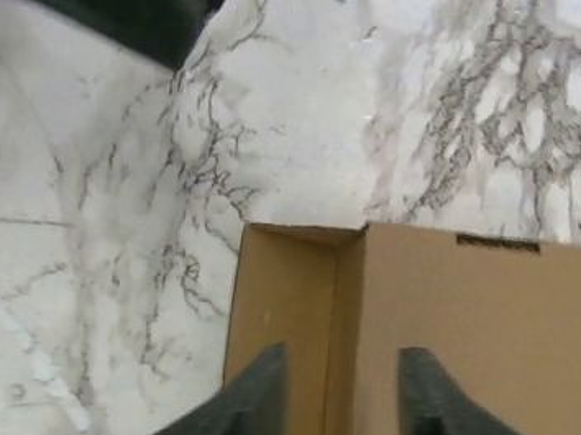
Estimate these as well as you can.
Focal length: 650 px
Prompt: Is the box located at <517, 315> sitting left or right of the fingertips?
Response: right

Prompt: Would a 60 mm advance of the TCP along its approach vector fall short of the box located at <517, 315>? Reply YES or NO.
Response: NO

